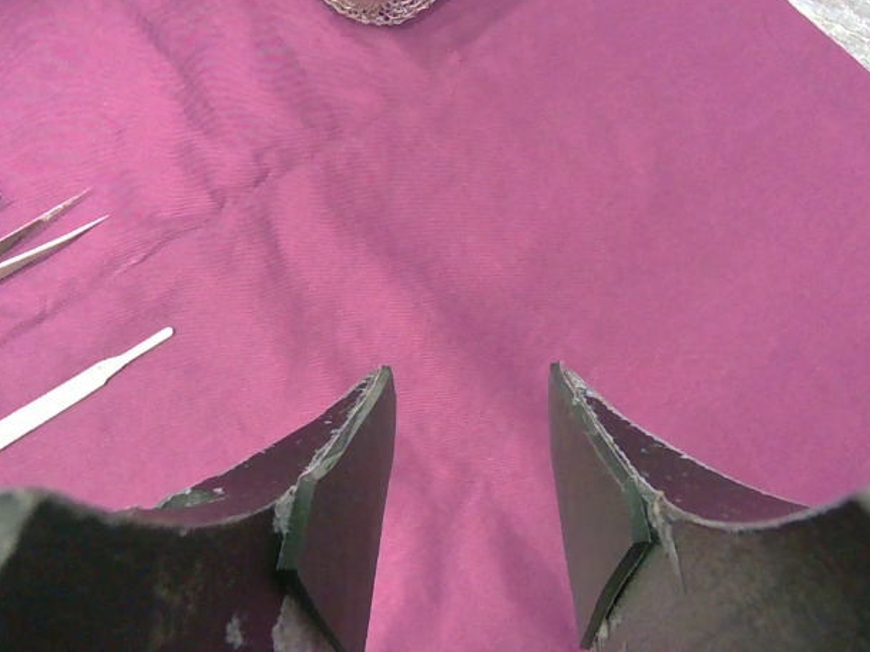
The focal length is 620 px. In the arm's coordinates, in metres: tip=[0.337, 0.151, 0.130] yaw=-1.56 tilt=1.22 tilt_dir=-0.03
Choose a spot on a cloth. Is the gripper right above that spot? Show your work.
Cloth: pixel (591, 174)
Spot straight below the gripper: (448, 441)
Gap right in the picture ≈ 0.068 m
Gap up in the picture ≈ 0.130 m
Picture right, in the arm's axes = (cos(yaw), sin(yaw)) = (cos(-1.56), sin(-1.56)) = (0.011, -1.000)
Picture up, in the arm's axes = (-sin(yaw), cos(yaw)) = (1.000, 0.011)
Move = gap right · picture right + gap up · picture up = 0.068 · (0.011, -1.000) + 0.130 · (1.000, 0.011) = (0.131, -0.067) m
Goal = tip + move = (0.337, 0.151) + (0.131, -0.067) = (0.468, 0.084) m
Distance to move = √(0.131² + (-0.067)²) = 0.147 m
Lined up (within 0.02 m)? 0.147 ≥ 0.02, so no
